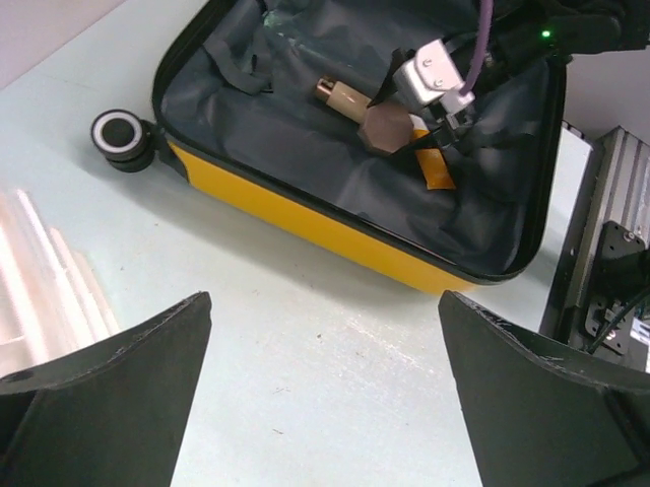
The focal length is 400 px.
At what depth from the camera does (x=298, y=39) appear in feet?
1.81

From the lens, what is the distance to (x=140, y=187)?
445 millimetres

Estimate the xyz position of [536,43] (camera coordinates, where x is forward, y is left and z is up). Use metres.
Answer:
(0.354, -0.188, 0.184)

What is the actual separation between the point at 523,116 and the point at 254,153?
1.156 feet

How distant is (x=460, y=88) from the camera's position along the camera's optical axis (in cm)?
34.6

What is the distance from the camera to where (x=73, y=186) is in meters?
0.43

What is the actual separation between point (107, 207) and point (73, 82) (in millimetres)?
169

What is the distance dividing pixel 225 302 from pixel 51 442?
368 millimetres

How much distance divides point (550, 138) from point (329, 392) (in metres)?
0.39

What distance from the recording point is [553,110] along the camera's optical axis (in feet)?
1.62

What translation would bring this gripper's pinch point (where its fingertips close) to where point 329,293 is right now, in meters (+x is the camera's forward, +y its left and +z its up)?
(0.310, -0.003, -0.037)

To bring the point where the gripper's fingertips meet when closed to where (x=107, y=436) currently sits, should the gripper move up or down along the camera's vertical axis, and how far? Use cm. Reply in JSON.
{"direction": "down", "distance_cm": 2.2}

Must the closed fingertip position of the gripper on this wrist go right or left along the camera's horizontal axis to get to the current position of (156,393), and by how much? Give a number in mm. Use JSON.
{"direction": "left", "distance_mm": 43}

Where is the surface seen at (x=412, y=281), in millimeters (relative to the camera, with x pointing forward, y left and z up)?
(444, -94, -39)

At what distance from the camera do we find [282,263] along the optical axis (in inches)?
18.03

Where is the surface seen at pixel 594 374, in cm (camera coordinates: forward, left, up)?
(7.3, -5.0, -2.4)

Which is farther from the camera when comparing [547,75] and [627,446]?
[547,75]

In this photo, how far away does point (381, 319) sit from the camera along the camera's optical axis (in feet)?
1.53

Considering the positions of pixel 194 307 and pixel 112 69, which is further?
pixel 112 69

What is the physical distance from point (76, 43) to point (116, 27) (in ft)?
0.17

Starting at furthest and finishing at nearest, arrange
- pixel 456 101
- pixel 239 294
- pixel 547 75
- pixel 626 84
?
pixel 626 84 > pixel 547 75 > pixel 239 294 > pixel 456 101

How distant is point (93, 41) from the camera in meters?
0.49

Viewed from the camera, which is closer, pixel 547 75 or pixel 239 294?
pixel 239 294

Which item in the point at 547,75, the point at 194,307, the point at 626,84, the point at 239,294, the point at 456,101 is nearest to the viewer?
the point at 194,307

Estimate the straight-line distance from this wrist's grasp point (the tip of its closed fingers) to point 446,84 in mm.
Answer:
272

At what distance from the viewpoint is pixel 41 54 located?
460 millimetres
